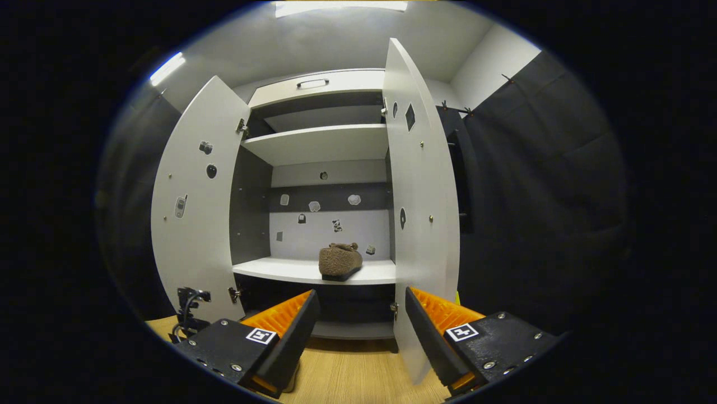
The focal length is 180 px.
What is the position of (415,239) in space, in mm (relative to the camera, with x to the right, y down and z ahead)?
(80, 53, 240)

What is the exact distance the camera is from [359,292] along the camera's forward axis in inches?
25.19

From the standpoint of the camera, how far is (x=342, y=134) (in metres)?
0.487

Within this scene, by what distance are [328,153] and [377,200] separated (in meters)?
0.275

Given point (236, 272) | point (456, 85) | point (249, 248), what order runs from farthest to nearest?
1. point (456, 85)
2. point (249, 248)
3. point (236, 272)

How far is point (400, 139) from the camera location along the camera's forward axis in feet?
0.989

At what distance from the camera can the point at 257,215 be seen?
0.593 meters

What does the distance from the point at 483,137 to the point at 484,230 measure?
2.125 feet

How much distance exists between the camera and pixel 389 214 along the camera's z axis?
2.173 ft

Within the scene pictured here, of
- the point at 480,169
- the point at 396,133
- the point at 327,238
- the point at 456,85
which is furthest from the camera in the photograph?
the point at 456,85

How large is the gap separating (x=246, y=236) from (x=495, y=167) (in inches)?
48.25

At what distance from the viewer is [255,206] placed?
57.6cm

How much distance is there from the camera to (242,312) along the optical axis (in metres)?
0.377

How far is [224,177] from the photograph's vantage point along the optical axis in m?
0.391

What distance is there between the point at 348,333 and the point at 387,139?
66.5 centimetres

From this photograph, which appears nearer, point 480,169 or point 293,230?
point 293,230

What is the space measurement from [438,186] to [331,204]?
0.562m

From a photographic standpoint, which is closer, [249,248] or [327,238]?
[249,248]

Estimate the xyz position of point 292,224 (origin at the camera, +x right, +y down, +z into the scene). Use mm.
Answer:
(-274, 81, 684)

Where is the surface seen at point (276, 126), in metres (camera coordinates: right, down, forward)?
(-0.353, -0.384, 0.627)

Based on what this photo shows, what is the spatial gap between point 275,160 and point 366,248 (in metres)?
0.537

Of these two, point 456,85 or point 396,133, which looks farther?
point 456,85

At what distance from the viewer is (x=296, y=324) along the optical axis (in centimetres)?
8.4
